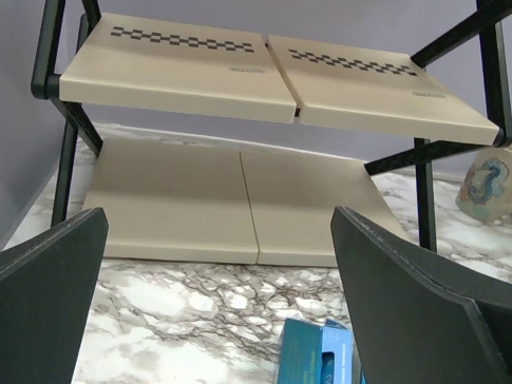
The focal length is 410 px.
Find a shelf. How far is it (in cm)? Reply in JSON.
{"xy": [272, 81], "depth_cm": 46.4}
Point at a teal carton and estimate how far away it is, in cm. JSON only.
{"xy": [315, 371], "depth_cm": 38.4}
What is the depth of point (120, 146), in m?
0.68
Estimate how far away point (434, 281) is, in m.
0.08
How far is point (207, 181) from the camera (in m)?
0.64
